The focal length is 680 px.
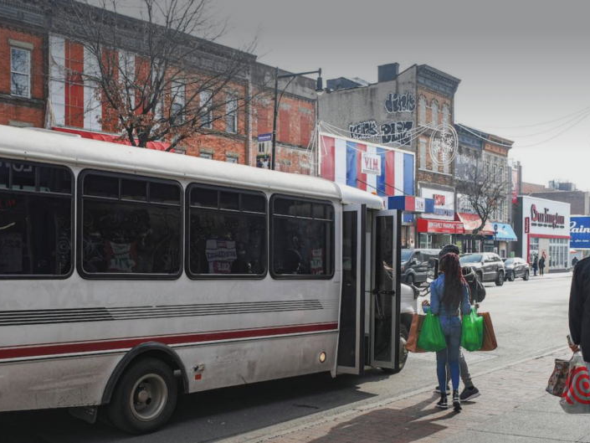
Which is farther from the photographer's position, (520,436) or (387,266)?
(387,266)

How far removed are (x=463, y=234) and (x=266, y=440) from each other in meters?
44.9

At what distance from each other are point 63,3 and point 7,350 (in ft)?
67.6

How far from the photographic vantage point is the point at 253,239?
755 centimetres

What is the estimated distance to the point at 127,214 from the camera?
628 cm

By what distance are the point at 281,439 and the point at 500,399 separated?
306 centimetres

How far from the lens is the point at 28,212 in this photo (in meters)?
5.56

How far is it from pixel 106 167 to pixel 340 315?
12.4 feet

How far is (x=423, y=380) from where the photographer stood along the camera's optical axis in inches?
373

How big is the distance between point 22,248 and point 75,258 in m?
0.49

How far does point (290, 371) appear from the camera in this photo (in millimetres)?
8011

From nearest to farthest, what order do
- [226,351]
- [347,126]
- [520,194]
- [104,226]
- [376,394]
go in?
[104,226] → [226,351] → [376,394] → [347,126] → [520,194]

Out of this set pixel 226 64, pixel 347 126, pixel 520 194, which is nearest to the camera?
pixel 226 64

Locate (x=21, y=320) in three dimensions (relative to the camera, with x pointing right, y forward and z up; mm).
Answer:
(-2236, 5479, -807)

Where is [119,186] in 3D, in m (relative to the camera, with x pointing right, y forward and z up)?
(-1.62, 6.22, 0.32)

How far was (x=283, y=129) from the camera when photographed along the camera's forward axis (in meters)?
35.0

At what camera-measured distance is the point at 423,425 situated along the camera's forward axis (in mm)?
6705

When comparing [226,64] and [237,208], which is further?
[226,64]

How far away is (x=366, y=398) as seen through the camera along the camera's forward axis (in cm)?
831

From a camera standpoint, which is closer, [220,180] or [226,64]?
[220,180]

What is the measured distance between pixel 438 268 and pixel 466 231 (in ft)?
143

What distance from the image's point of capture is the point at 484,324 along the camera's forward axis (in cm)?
761

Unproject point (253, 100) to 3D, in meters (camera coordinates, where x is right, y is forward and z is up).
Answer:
(-1.56, 25.79, 4.58)
